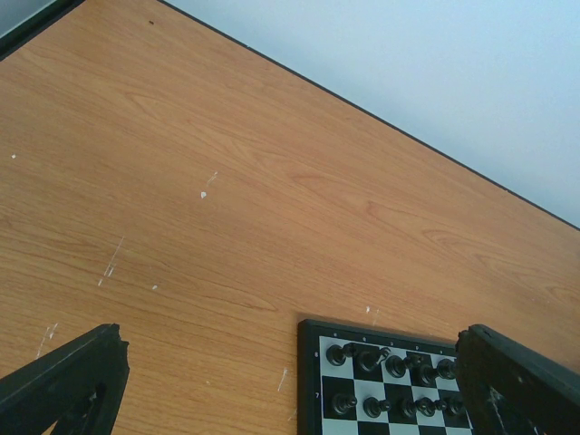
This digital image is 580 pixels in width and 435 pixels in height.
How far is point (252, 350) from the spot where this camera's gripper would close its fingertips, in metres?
0.215

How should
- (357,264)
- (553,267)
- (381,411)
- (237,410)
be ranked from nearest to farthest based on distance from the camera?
(237,410) → (381,411) → (357,264) → (553,267)

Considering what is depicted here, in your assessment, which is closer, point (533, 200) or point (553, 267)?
point (553, 267)

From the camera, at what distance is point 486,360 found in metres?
0.080

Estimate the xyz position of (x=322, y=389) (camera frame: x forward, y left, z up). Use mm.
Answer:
(285, -28, -138)

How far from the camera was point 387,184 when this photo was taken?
49.8 centimetres

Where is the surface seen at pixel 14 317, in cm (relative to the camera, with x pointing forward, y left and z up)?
(23.7, 18.4, -6.7)

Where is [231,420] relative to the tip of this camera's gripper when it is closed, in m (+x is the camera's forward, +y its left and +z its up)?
(0.165, 0.042, -0.114)

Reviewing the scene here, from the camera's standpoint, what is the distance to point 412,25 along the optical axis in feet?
1.615

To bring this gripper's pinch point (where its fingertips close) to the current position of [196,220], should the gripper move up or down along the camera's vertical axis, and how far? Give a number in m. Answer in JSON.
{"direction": "up", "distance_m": 0.033}

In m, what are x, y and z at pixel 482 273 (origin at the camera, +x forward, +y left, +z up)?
(0.486, -0.270, -0.075)

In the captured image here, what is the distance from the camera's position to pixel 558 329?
1.622 feet

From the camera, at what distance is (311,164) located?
45.0cm

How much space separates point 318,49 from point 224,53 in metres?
0.148

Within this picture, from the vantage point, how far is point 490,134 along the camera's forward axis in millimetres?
607

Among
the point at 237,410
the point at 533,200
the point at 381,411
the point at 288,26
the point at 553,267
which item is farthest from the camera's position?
the point at 533,200

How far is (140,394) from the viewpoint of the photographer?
0.245m

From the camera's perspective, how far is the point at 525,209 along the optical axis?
0.640m

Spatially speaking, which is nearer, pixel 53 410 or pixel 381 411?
pixel 53 410

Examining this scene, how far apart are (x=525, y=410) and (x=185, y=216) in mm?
303

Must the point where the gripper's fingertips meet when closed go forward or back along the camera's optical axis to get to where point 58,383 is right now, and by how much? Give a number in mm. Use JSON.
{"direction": "back", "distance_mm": 27}

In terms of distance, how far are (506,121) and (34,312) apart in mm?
676

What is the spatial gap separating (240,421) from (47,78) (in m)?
0.365

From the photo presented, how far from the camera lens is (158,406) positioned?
0.804 feet

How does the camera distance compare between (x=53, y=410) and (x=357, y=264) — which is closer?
(x=53, y=410)

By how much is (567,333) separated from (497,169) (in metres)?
0.305

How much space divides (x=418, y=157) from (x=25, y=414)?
23.19 inches
